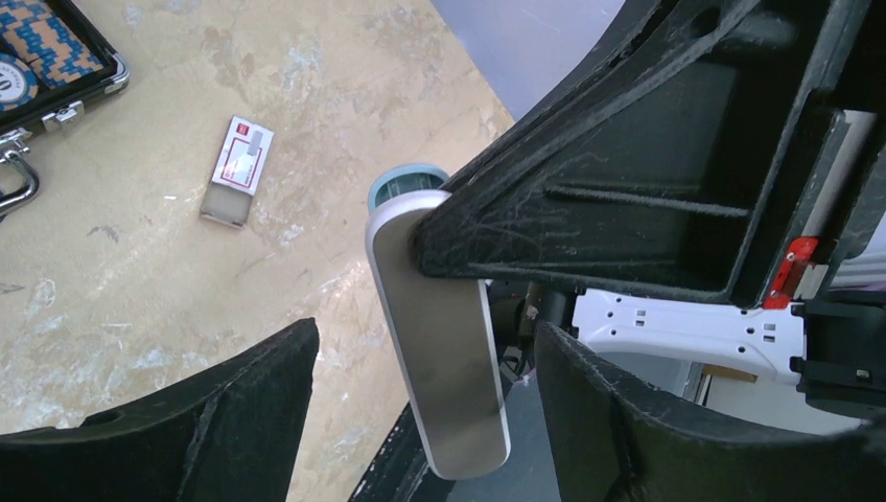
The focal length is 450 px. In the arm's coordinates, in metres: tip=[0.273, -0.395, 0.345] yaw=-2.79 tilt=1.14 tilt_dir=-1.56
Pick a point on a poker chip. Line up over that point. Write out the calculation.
Poker chip: at (23, 81)
Spot straight below the gripper: (425, 328)
Gap right in the image ~ -0.152 m
Gap up in the image ~ 0.175 m
Image right, in the arm's axes = (cos(yaw), sin(yaw)) = (cos(-2.79), sin(-2.79)) = (-0.939, -0.344)
Image up, in the arm's axes = (-sin(yaw), cos(yaw)) = (0.344, -0.939)
Move = gap right * image right + gap up * image up = -0.152 * (-0.939, -0.344) + 0.175 * (0.344, -0.939) = (0.203, -0.112) m
Goal = tip + move = (0.273, -0.395) + (0.203, -0.112) = (0.476, -0.507) m
Distance to move = sqrt(0.203**2 + (-0.112)**2) = 0.232 m
Lined up before the move (within 0.02 m)? 0.232 >= 0.02, so no
